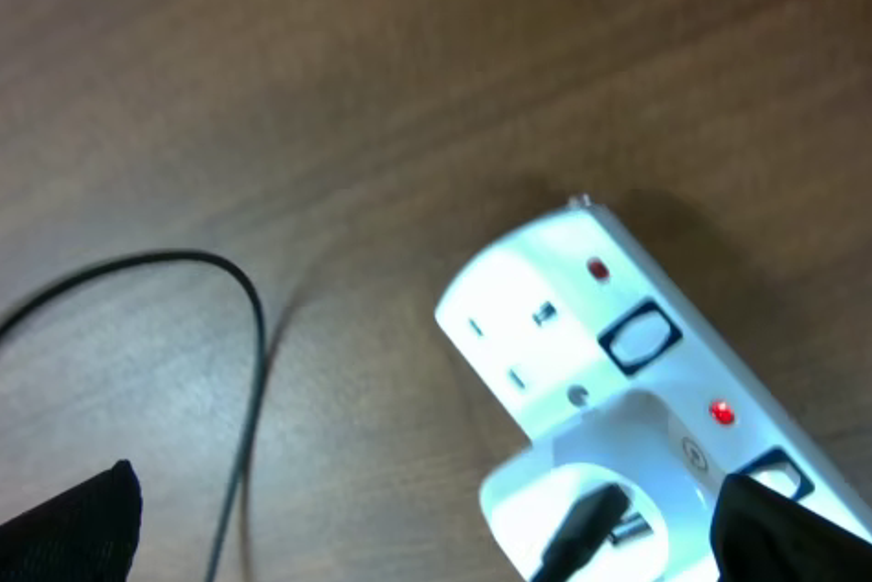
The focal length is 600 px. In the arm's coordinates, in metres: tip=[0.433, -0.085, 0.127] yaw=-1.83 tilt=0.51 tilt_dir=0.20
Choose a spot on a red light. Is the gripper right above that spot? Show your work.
Red light: at (720, 410)
Spot straight below the gripper: (509, 390)
Gap right in the image ≈ 0.067 m
Gap up in the image ≈ -0.003 m
Image right, in the arm's axes = (cos(yaw), sin(yaw)) = (cos(-1.83), sin(-1.83)) = (-0.256, -0.967)
Image up, in the arm's axes = (-sin(yaw), cos(yaw)) = (0.967, -0.256)
Move = gap right × image right + gap up × image up = 0.067 × (-0.256, -0.967) + (-0.003) × (0.967, -0.256) = (-0.020, -0.064) m
Goal = tip + move = (0.433, -0.085) + (-0.020, -0.064) = (0.413, -0.149) m
Distance to move = √((-0.020)² + (-0.064)²) = 0.067 m
Lined up (within 0.02 m)? 0.067 ≥ 0.02, so no
